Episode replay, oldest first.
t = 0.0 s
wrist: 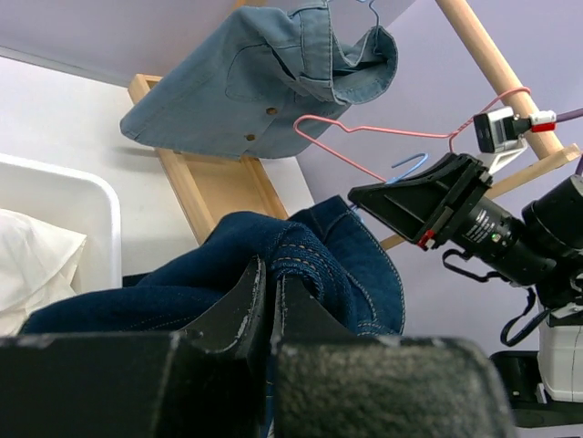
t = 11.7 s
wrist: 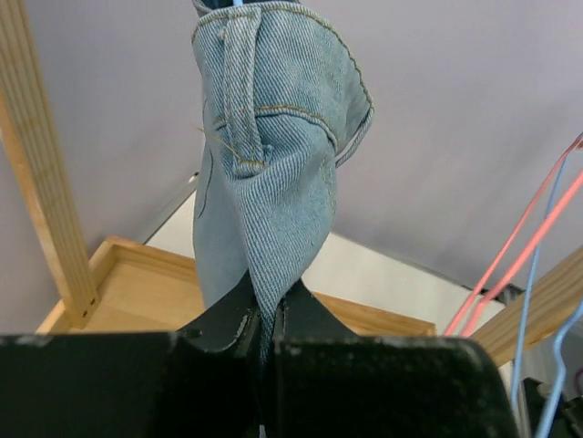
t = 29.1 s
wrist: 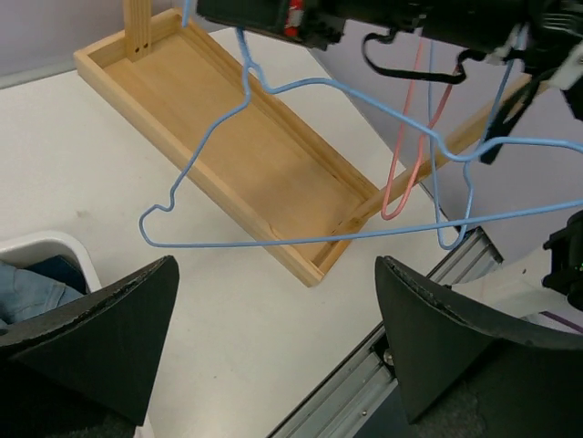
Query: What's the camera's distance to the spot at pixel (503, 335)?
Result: That's 6.9 centimeters.
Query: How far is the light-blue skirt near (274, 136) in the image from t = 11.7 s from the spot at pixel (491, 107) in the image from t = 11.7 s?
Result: ~58.9 centimeters
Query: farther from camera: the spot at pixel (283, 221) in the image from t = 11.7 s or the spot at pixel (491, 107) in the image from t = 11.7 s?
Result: The spot at pixel (491, 107) in the image from t = 11.7 s, by depth.
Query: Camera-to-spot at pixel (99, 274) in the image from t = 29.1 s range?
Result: It's roughly 53.5 centimeters from the lens.
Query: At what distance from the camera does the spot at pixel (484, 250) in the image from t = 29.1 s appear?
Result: 81.3 centimeters.
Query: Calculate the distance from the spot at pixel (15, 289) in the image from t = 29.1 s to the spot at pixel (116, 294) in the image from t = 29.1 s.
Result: Close to 34.2 centimeters.
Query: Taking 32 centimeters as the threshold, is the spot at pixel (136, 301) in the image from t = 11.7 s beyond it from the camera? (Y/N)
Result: Y
